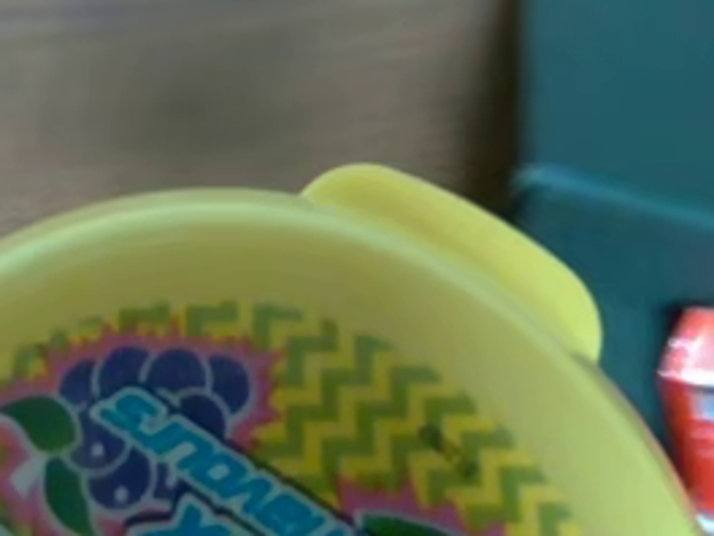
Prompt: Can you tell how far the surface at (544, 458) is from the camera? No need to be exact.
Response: 0.07 meters.

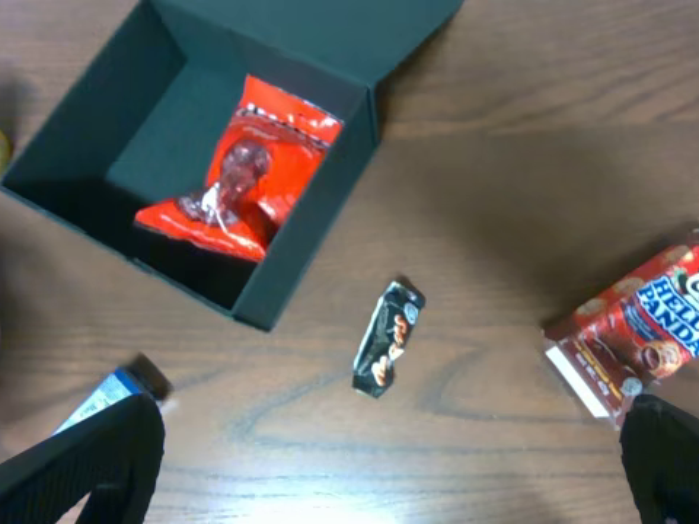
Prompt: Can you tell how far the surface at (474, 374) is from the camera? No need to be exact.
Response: 0.34 meters.

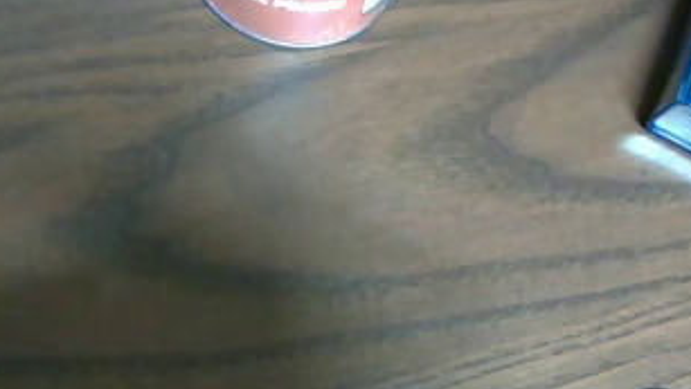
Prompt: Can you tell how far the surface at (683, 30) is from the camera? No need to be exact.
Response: 0.26 meters.

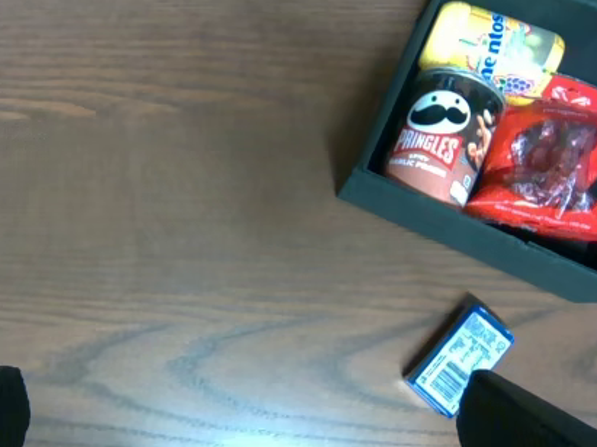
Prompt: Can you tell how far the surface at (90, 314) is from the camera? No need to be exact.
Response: 0.36 meters.

